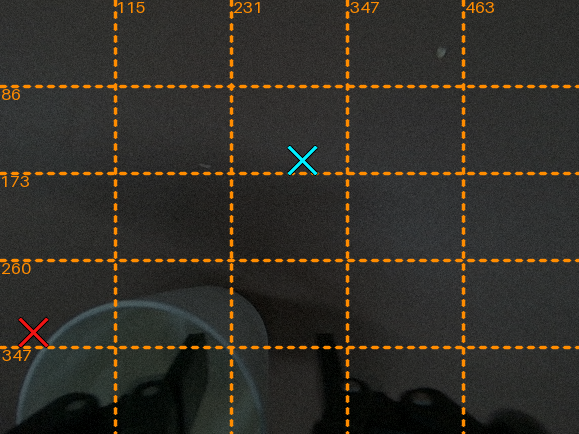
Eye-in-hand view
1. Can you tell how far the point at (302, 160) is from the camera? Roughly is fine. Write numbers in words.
Seven inches.
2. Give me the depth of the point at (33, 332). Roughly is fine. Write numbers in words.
Eight inches.
